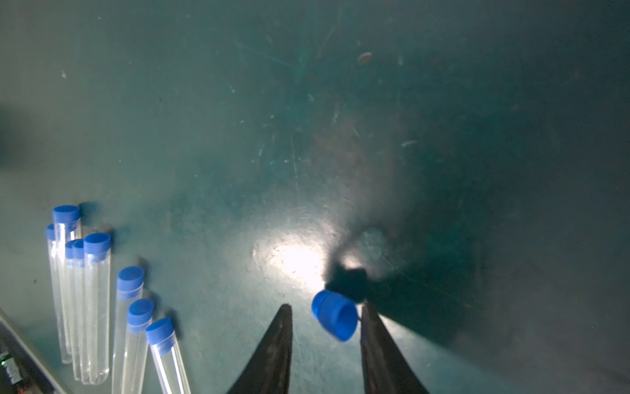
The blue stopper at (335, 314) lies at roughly 8.9 centimetres from the camera.
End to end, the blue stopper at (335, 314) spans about 2.1 centimetres.
